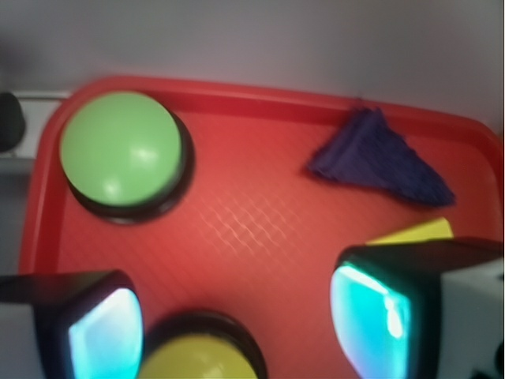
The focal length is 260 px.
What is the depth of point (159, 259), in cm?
16.9
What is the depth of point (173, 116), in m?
0.167
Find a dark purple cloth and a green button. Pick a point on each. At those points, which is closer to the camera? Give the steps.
Dark purple cloth: pixel (367, 154), depth ≈ 18.7 cm
Green button: pixel (121, 146), depth ≈ 14.7 cm
Depths: 14.7 < 18.7
Closer to the camera: green button
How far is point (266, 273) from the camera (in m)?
0.176
